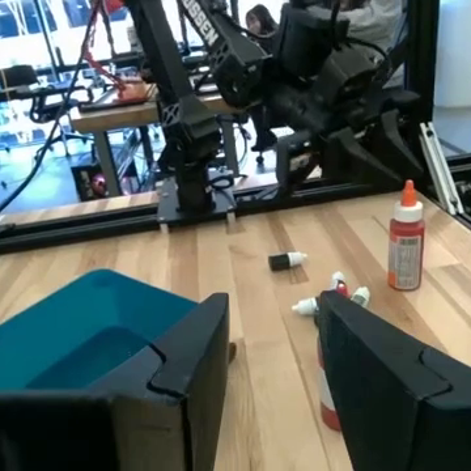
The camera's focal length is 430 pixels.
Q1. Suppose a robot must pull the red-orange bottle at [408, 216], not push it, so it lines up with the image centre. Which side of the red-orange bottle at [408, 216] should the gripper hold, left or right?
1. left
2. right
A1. 1.

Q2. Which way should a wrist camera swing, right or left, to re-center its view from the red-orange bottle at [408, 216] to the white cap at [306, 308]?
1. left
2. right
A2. 1.

